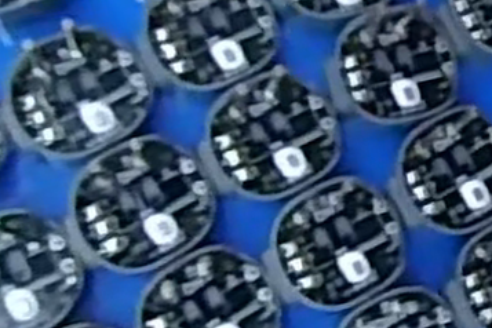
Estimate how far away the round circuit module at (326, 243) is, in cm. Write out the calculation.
Endpoints: (265, 255), (404, 255)
Actual size ≈ 2.9 cm
Size in pixels = 404 - 265 = 139 px
Focal length ≈ 1060 px
Depth = focal length * actual size / size in pixels = 1060 * 2.9 / 139 = 22.1 cm
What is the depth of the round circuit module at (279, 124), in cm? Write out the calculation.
Endpoints: (201, 144), (341, 144)
Actual size ≈ 2.9 cm
Size in pixels = 341 - 201 = 140 px
Depth = focal length * actual size / size in pixels = 1060 * 2.9 / 140 = 22.0 cm
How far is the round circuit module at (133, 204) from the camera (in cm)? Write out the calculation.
Endpoints: (69, 203), (217, 203)
Actual size ≈ 3.0 cm
Size in pixels = 217 - 69 = 148 px
Depth = focal length * actual size / size in pixels = 1060 * 3.0 / 148 = 21.5 cm
